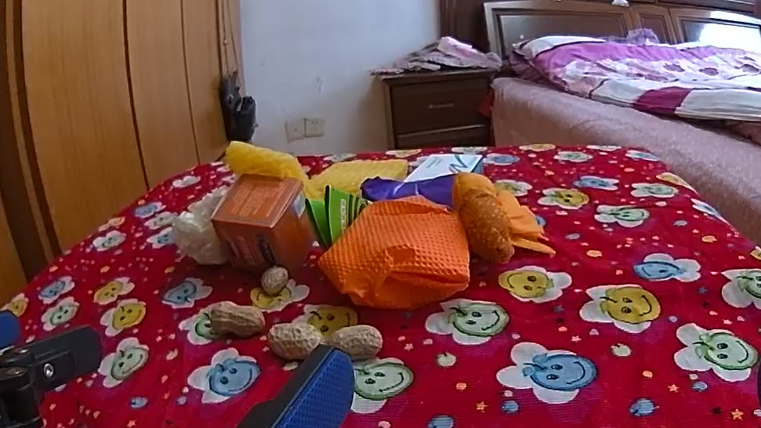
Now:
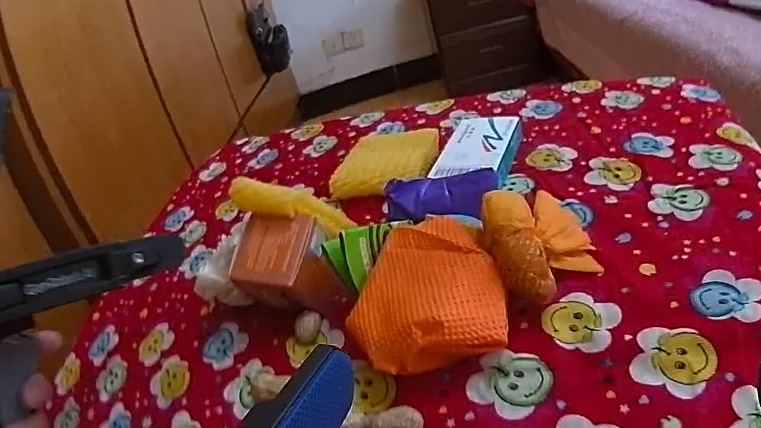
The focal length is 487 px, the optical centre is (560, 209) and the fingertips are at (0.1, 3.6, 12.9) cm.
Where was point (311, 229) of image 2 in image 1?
[297, 190]
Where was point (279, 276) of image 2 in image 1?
[261, 220]
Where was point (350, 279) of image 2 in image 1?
[328, 233]
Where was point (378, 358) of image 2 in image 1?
[348, 282]
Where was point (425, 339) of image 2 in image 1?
[396, 264]
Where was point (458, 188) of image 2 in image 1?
[428, 189]
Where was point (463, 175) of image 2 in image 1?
[433, 179]
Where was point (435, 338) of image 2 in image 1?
[405, 265]
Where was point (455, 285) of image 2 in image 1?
[427, 232]
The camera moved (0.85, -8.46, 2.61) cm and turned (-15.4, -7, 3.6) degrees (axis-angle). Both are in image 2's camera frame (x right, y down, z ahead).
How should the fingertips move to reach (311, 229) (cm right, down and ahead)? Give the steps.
Match in image 1: (297, 190)
Lens distortion: large, but it mostly cancels out here
With the camera's turn undone = (297, 190) rotated by (15.4, 7, -3.6) degrees = (356, 74)
Parallax in y = 74 − 229 = -155 px
Pixels from centre = 74 − 209 = -135 px
Depth = (focal length × move down − pixels from centre × move ahead) ÷ parallax = (487 × (-8.46) − (-135) × 2.61) ÷ (-155) = (-4120.02 − (-352.35)) ÷ (-155) = -3767.67 ÷ (-155) = 24.3 cm
Right of the camera ≈ -13.7 cm
Down from the camera ≈ 1.1 cm
From the fingertips = (right, down, depth) − fingertips = (-13.7, 1.1, 24.3) − (0.1, 3.6, 12.9) = (-13.8, -2.5, 11.4) cm
Between the fingers? no
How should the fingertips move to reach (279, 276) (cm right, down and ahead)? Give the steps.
Match in image 1: (261, 220)
Lens distortion: large, but it mostly cancels out here
With the camera's turn undone = (261, 220) rotated by (15.4, 7, -3.6) degrees = (329, 107)
Parallax in y = 107 − 276 = -169 px
Pixels from centre = 107 − 209 = -102 px
Depth = (focal length × move down − pixels from centre × move ahead) ÷ parallax = (487 × (-8.46) − (-102) × 2.61) ÷ (-169) = (-4120.02 − (-266.22)) ÷ (-169) = -3853.8 ÷ (-169) = 22.8 cm
Right of the camera ≈ -15.1 cm
Down from the camera ≈ 3.6 cm
From the fingertips = (right, down, depth) − fingertips = (-15.1, 3.6, 22.8) − (0.1, 3.6, 12.9) = (-15.2, 0.0, 9.9) cm
Between the fingers? no
